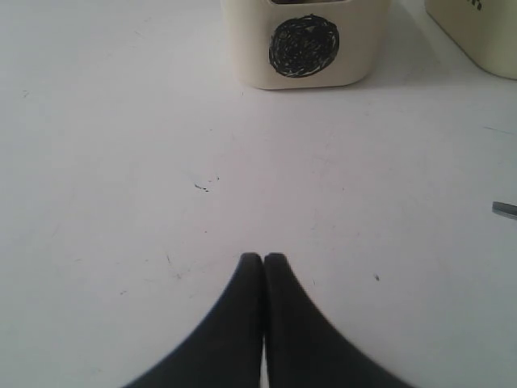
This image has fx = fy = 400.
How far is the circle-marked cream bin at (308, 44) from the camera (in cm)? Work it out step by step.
Real size ≈ 15.1 cm
Edges: (229, 44), (379, 44)
Apparent size = 379 - 229 = 150 px
Depth = focal length · real size / apparent size = 400 · 15.1 / 150 = 40.3 cm
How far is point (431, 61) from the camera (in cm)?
46.0
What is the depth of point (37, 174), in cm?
34.4
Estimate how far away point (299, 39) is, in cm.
37.8
